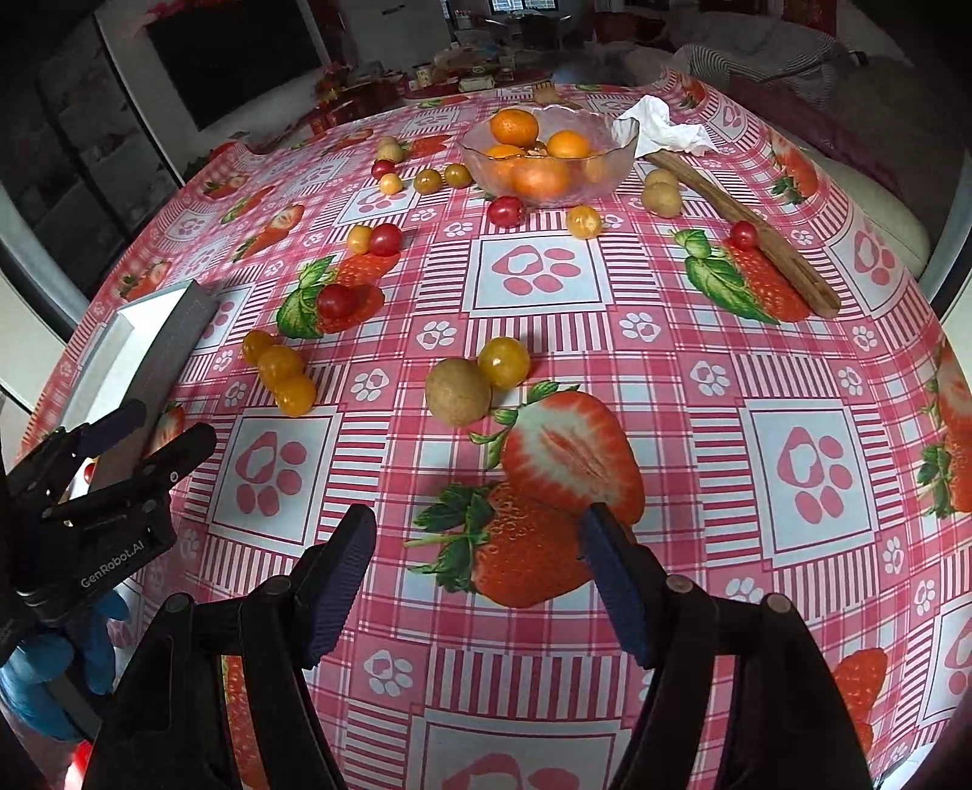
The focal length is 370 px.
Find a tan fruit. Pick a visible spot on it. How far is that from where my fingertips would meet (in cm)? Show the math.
Where the fingertips would meet: pixel (479, 518), depth ≈ 12.9 cm
Tan fruit: pixel (457, 388), depth ≈ 13.8 cm
Forward = object depth − fingertip depth = 13.8 − 12.9 = 0.9 cm
Right of the fingertips ≈ -0.8 cm
Down from the fingertips ≈ -4.7 cm
Total distance = √(forward² + right² + down²) = √(0.9² + (-0.8)² + (-4.7)²) = 4.9 cm
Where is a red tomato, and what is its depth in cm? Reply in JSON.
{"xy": [335, 300], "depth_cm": 19.1}
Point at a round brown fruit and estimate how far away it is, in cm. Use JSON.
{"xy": [457, 174], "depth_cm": 24.4}
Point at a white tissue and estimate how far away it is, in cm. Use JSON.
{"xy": [656, 135], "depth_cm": 23.2}
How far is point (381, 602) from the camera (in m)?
0.123
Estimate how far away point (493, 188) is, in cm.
21.1
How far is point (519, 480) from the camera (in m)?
0.137
